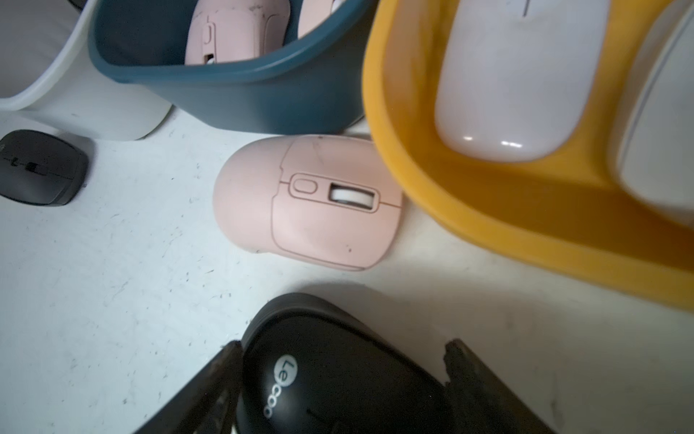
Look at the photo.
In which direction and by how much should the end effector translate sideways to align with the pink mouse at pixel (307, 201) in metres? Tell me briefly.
0.016m left or so.

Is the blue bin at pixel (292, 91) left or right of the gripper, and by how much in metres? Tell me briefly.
Roughly 0.022m left for the blue bin at pixel (292, 91).

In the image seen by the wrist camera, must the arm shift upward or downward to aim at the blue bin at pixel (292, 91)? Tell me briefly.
Should be up.

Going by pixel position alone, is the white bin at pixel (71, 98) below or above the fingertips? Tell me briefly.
In the picture, the white bin at pixel (71, 98) is above the fingertips.

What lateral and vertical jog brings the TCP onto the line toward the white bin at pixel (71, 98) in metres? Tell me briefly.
0.165m left and 0.081m up, roughly.

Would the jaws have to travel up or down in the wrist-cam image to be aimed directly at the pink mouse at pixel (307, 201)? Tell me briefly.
Up in the wrist-cam view.

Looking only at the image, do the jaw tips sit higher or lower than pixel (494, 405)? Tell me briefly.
The jaw tips are higher in the image.

